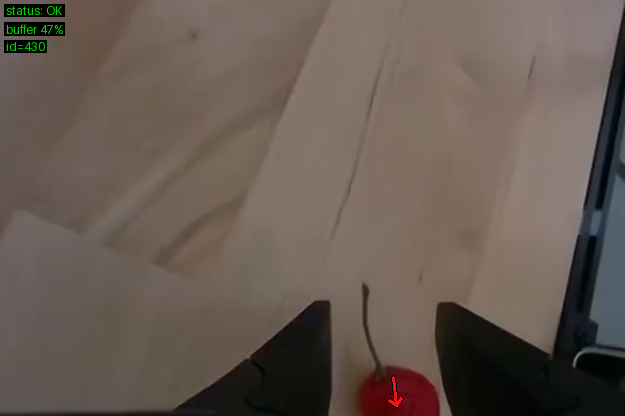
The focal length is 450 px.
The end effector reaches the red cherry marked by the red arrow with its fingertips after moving 6 mm right, 38 mm down and 18 mm forward.
